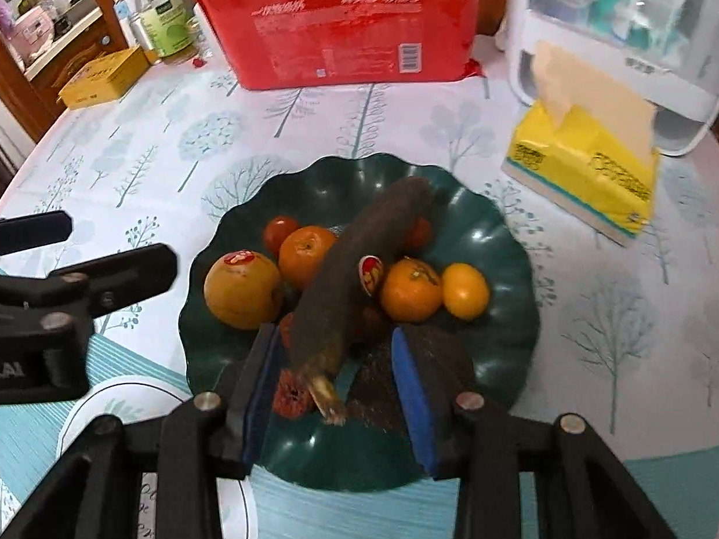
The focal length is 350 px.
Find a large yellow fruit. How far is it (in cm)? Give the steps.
Position in the image: (243, 289)
Edge pixels: (203, 283), (283, 296)
Apparent span = sqrt((283 - 203)^2 + (296 - 283)^2) = 81 px
Physical span: about 5.2 cm
Depth = focal length * physical span / apparent span = 350 * 5.2 / 81 = 22.5 cm
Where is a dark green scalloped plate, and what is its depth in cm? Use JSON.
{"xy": [504, 260], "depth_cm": 22.1}
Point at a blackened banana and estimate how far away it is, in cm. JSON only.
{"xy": [365, 243], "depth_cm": 20.0}
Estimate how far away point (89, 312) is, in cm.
8.1
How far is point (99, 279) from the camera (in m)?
0.09
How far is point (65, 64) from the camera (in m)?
1.00
